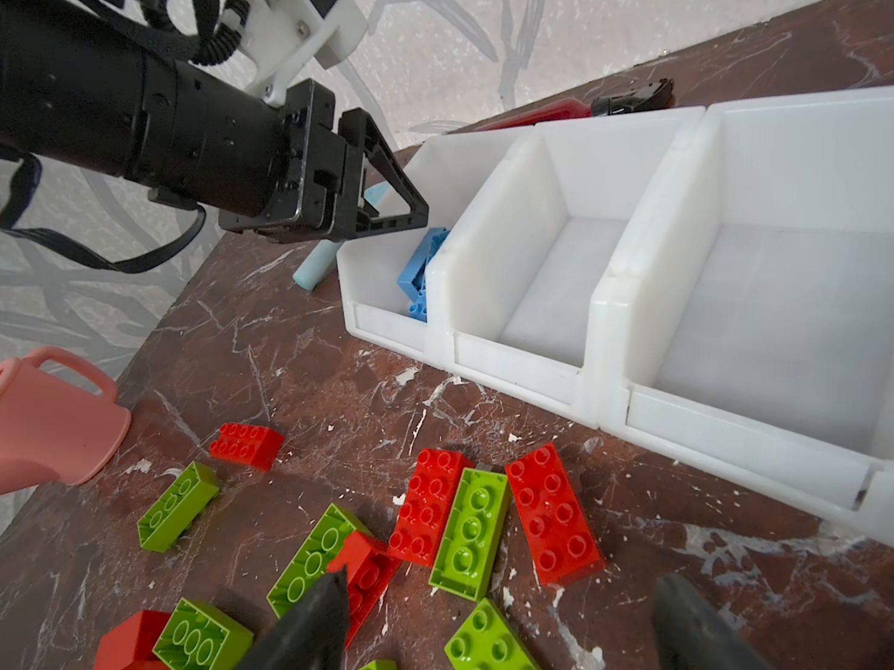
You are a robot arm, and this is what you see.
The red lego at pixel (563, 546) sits twenty centimetres from the camera.
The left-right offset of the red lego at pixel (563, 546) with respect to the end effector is four centimetres to the right.
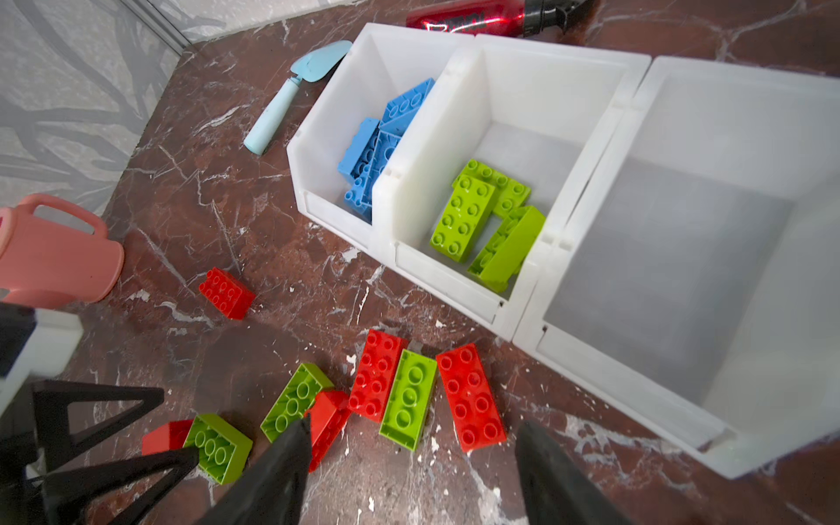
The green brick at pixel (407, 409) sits twenty-four centimetres from the camera.
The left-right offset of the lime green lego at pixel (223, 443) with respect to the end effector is seventeen centimetres to the left.
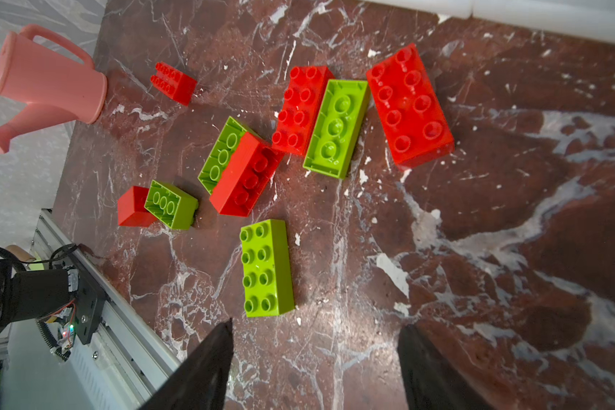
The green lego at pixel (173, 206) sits twenty-five centimetres from the camera.
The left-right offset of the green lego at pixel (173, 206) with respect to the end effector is fourteen centimetres to the left.
